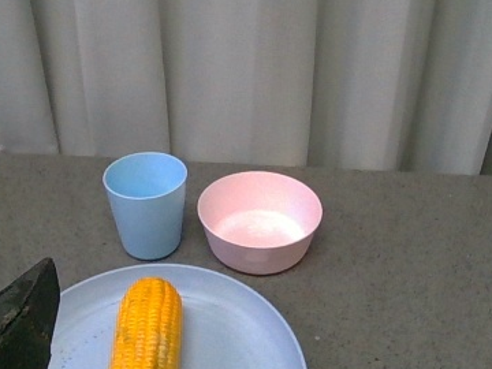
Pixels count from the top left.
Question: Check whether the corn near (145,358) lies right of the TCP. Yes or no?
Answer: no

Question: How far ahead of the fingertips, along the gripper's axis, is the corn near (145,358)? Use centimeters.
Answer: 16.9 cm in the pointing direction.

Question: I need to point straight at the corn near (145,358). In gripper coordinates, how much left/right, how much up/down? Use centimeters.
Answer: Move the gripper 6.3 cm left and 23.3 cm down.

